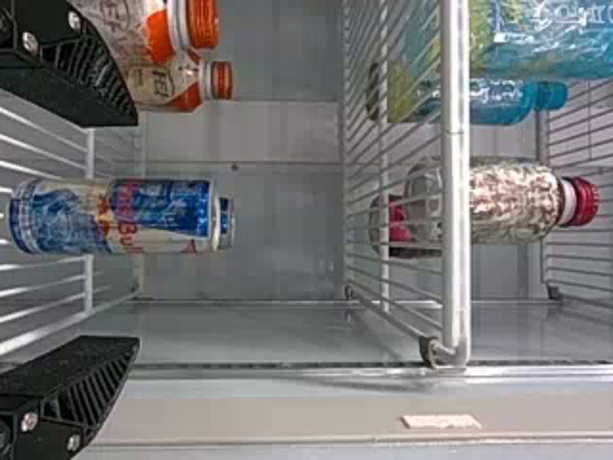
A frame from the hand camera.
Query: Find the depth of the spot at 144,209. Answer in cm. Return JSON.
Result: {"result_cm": 27.0}
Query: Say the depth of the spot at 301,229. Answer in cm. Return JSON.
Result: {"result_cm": 57.0}
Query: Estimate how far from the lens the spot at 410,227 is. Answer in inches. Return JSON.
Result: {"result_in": 12.9}
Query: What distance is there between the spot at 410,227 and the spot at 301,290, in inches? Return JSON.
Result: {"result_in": 10.6}
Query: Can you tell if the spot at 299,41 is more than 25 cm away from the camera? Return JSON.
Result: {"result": true}
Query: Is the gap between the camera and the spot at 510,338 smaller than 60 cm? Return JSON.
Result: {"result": true}
